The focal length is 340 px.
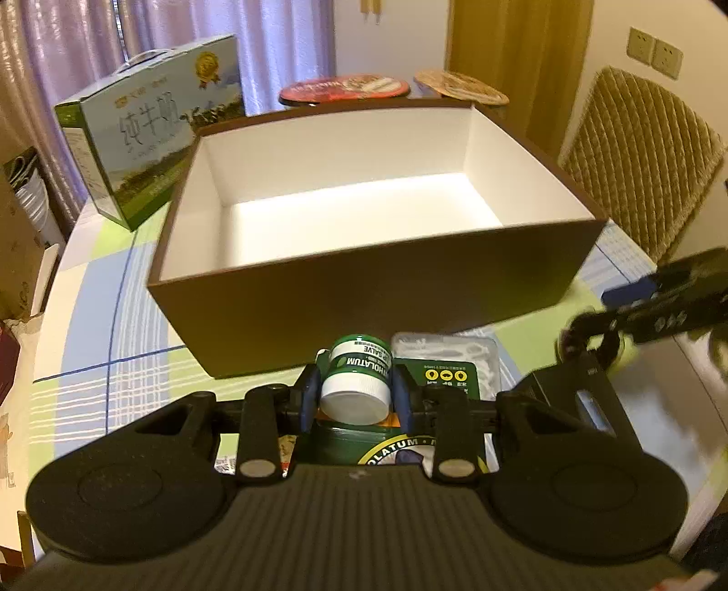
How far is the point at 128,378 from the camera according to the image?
251mm

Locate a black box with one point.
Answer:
(573, 400)

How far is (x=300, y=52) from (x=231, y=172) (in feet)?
3.519

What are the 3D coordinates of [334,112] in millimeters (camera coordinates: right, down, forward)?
(-23, -208, 352)

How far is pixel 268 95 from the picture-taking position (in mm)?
1181

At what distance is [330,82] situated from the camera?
0.504 metres

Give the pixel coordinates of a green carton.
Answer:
(448, 380)

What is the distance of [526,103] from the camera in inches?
30.60

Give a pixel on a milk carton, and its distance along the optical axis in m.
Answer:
[150, 132], 0.372 m

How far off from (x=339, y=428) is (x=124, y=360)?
0.824 ft

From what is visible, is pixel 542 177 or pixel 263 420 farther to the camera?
pixel 542 177

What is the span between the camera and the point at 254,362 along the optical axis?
0.232 metres

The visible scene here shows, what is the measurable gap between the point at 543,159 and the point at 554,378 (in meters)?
0.217

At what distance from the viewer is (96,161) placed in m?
0.304

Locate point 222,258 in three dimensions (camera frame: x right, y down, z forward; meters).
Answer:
(-0.141, -0.035, 0.342)

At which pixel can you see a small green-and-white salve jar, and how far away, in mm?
(357,380), 123 mm

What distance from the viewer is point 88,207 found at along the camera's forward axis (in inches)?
18.04

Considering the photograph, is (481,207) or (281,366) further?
(481,207)

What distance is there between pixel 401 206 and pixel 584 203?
0.217 m

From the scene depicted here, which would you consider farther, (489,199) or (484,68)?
(484,68)

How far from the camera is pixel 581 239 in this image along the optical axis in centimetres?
22.0

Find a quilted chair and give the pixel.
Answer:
(637, 155)
